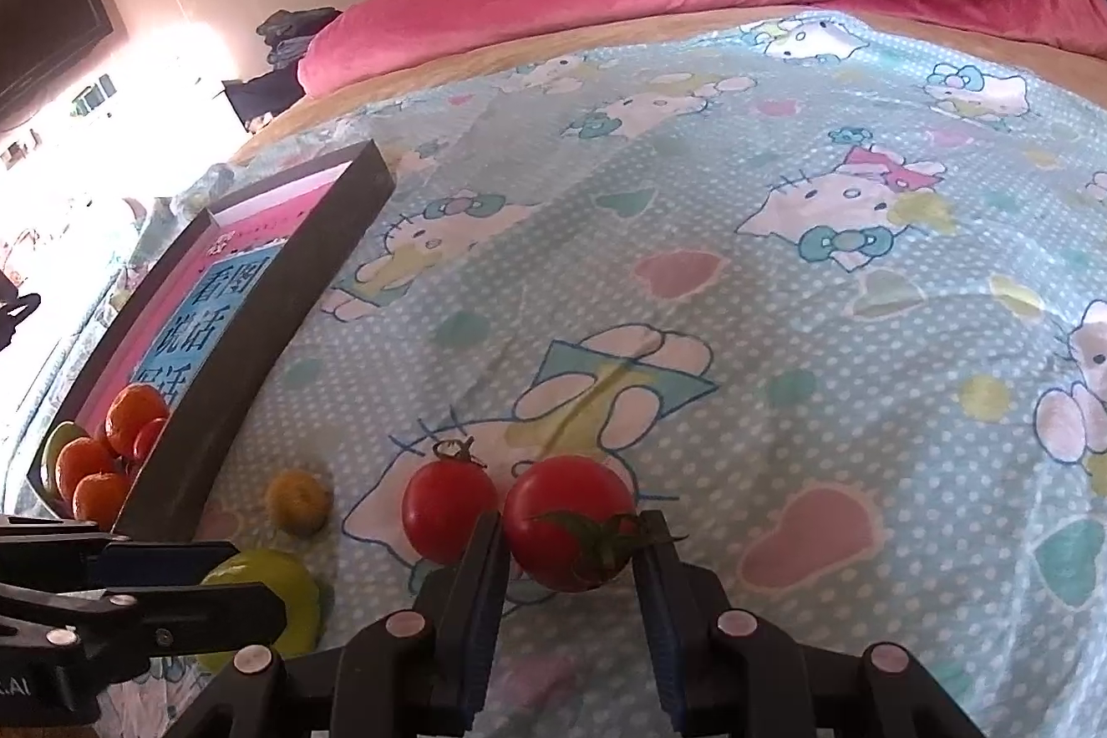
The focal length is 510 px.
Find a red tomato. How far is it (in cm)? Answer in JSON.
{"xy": [571, 527], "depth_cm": 10.1}
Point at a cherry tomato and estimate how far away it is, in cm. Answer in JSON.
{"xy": [451, 490], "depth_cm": 14.1}
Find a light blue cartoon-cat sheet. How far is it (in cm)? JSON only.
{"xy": [878, 309], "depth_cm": 15.5}
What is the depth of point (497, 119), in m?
0.358
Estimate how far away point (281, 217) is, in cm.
33.9
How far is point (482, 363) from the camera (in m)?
0.194
